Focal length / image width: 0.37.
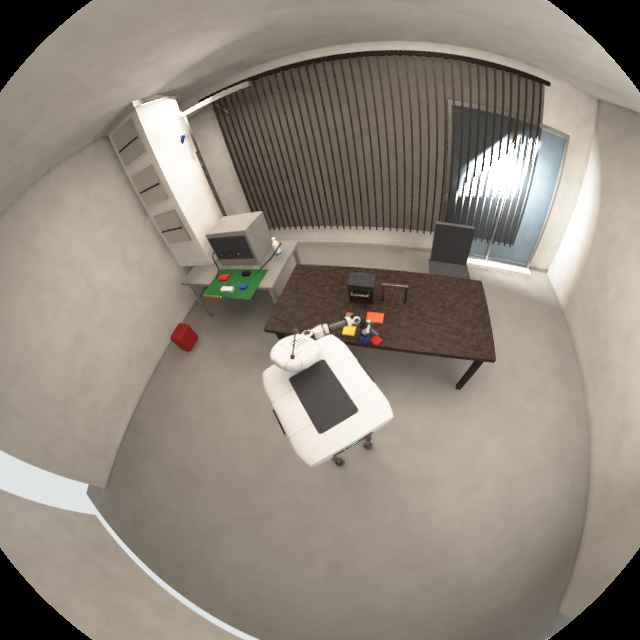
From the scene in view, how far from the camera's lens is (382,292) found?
195.0 cm

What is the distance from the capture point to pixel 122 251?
2.288 metres

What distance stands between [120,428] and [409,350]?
3.901m

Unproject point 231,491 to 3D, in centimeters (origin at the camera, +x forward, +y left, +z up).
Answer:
(187.2, 91.1, -176.5)

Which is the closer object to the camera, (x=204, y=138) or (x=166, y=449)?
(x=166, y=449)

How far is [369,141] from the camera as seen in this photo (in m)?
2.340

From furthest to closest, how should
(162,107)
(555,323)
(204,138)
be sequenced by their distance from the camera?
(204,138), (555,323), (162,107)

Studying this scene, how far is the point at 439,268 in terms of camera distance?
2570 mm

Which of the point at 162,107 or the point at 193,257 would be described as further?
the point at 193,257

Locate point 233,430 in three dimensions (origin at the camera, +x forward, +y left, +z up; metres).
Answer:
(2.306, 0.957, -1.223)

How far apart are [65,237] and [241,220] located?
88.78 inches

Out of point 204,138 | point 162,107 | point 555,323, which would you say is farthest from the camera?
point 204,138

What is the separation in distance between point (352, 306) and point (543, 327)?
9.328ft

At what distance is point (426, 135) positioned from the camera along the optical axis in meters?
2.038

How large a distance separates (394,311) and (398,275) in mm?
462

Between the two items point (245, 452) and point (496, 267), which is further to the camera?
point (496, 267)

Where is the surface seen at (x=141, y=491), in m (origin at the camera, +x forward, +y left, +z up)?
(1.843, 2.293, -2.203)

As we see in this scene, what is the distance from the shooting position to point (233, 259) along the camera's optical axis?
2.705 metres

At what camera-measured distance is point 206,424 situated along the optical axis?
7.825ft

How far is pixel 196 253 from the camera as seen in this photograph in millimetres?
2803

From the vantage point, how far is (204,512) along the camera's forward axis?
5.641 ft

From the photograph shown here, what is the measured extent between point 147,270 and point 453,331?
12.549 ft

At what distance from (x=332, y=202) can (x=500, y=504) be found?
169.53 inches
